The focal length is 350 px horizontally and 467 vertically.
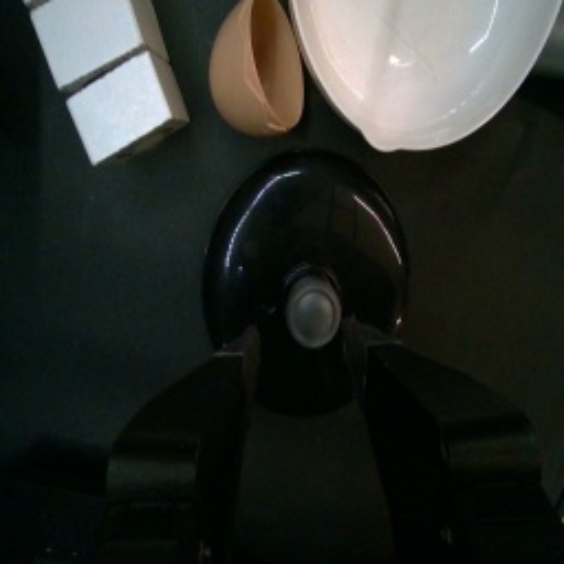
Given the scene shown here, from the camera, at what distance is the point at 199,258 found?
168 millimetres
